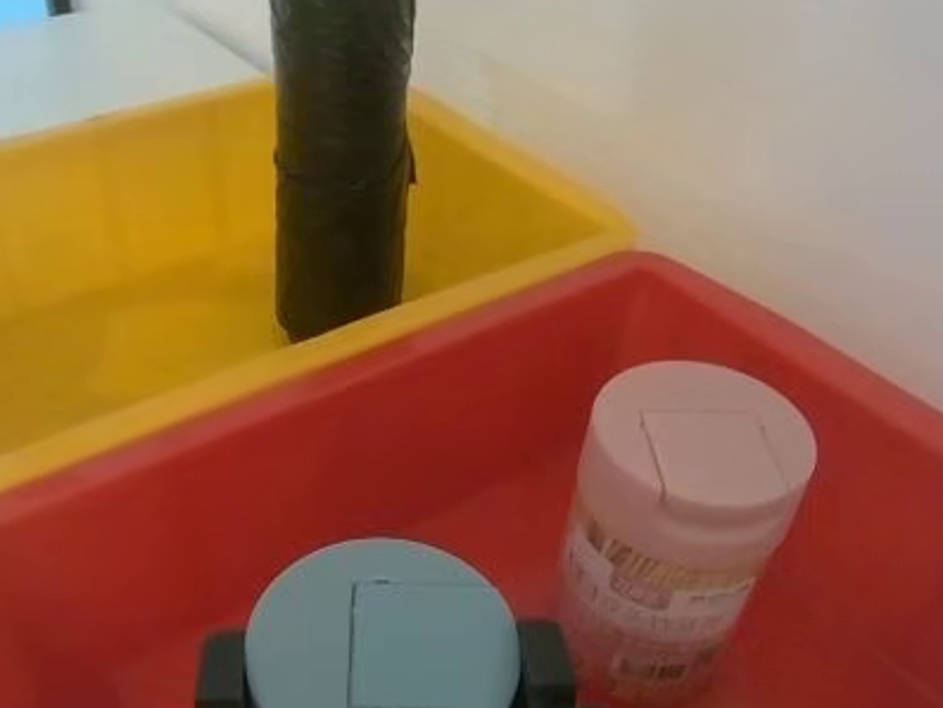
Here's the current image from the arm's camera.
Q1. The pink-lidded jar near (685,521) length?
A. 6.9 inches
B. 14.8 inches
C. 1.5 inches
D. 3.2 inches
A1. D. 3.2 inches

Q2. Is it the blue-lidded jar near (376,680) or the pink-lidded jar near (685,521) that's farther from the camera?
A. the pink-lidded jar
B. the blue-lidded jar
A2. A. the pink-lidded jar

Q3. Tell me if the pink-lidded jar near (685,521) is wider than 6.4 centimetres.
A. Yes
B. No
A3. B. No

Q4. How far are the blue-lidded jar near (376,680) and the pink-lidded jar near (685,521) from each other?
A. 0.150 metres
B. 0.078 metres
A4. B. 0.078 metres

